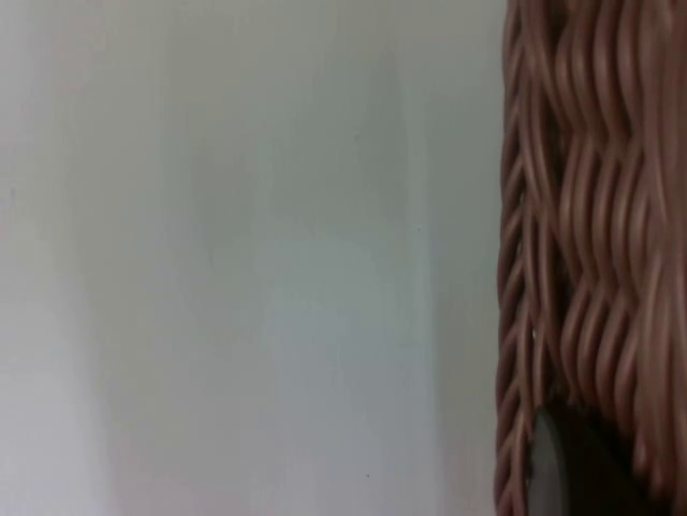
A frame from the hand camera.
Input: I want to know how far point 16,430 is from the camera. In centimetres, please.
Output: roughly 18.5 centimetres
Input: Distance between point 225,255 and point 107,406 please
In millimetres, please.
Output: roughly 56 millimetres
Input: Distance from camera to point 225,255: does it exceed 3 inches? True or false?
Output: true
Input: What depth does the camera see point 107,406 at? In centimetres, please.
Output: roughly 19.5 centimetres
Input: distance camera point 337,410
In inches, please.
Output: roughly 8.8 inches
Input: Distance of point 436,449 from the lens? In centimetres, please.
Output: roughly 24.4 centimetres
